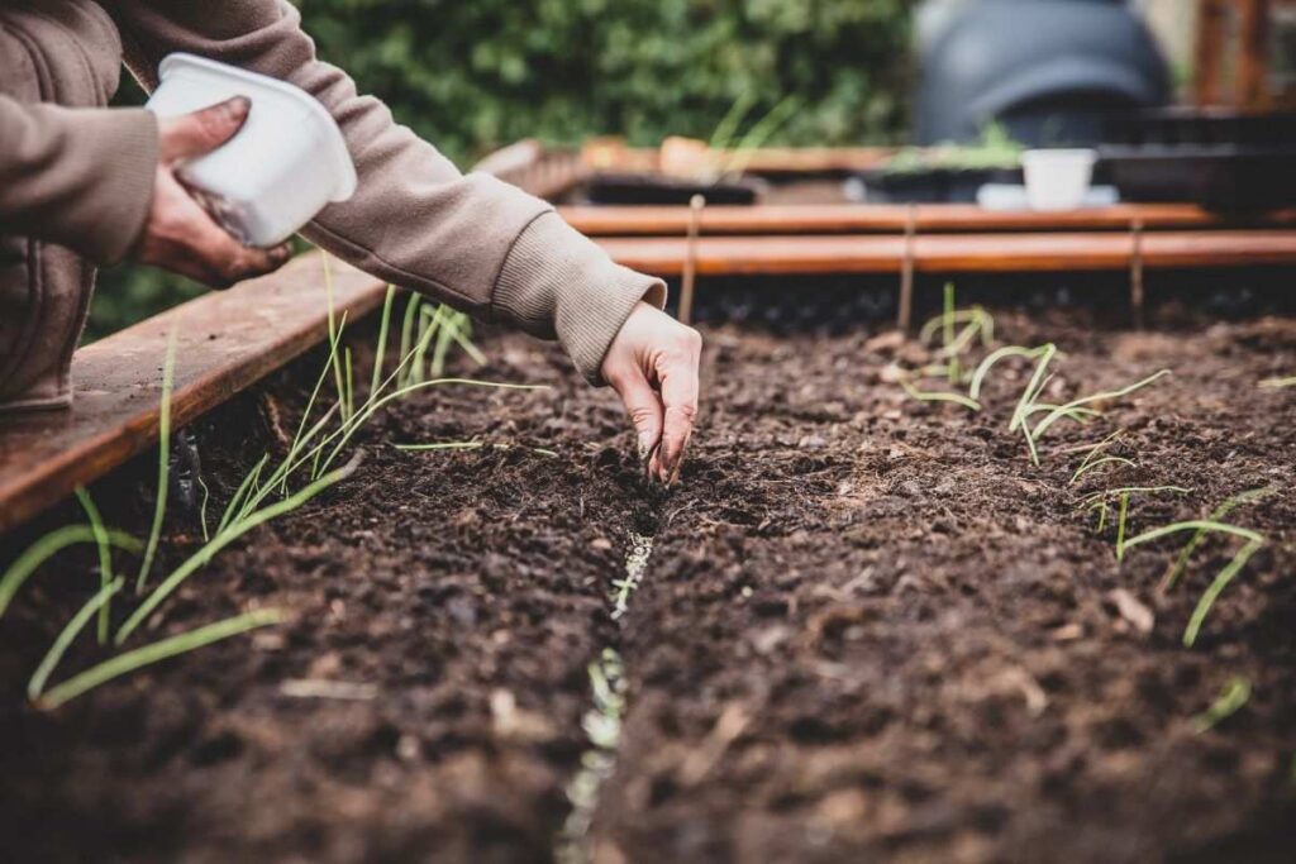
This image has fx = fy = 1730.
Operator: farther from camera: the wooden stake in soil at 691,259 or the black plastic tray at 663,191?
Robot: The black plastic tray
Operator: Is the width of the brown sleeve cuff at 570,291 above 0.059 meters? Yes or no?
Robot: Yes
Operator: Edge to edge, how wide is the green seedling at 161,462, in meters?
Robot: 0.006 meters
Operator: width of the wooden stake in soil at 691,259, in meters?
Robot: 0.011 meters
Operator: need distance the black plastic tray at 663,191 to the white plastic container at 261,151
I need it in meters.
Robot: 1.092 meters
